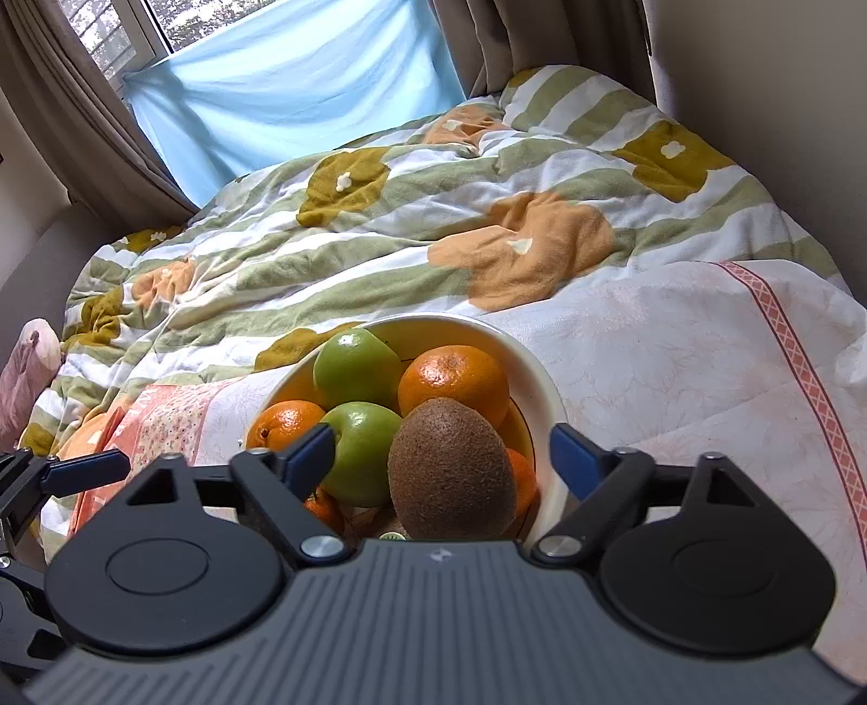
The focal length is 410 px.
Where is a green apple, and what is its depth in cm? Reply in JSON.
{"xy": [363, 452], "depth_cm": 17.2}
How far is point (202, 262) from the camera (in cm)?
89.5
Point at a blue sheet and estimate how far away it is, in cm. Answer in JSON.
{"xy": [292, 81], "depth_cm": 111.6}
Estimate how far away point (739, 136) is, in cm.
68.4
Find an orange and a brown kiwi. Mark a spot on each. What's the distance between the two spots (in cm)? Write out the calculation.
Orange: at (454, 380), depth ~ 19.7 cm
Brown kiwi: at (451, 471), depth ~ 12.0 cm
Difference across the image ~ 2.0 cm
Depth difference = 19.7 - 12.0 = 7.7 cm
Straight-line distance = sqrt(difference across the image**2 + depth difference**2) = sqrt(2.0**2 + 7.7**2) = 8.0 cm
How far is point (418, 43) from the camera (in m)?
1.068
